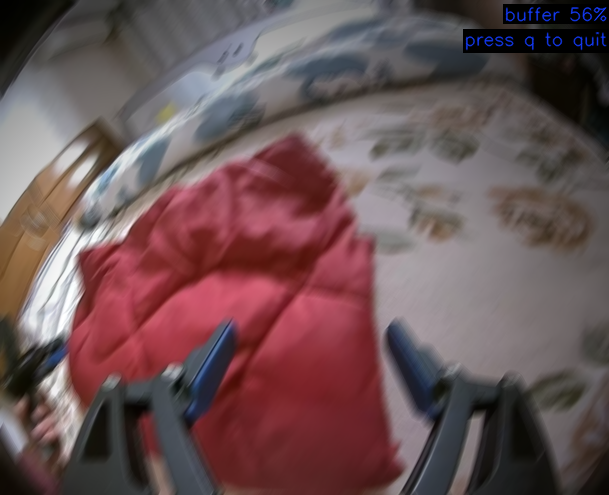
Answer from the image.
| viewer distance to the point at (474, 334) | 146 millimeters. |
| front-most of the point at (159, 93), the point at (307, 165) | The point at (307, 165). |
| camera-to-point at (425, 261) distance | 203 millimeters. |
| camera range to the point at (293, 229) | 173 millimeters. |
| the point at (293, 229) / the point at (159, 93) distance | 1603 millimeters. |
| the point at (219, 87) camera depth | 1022 millimeters. |
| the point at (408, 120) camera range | 357 millimeters. |
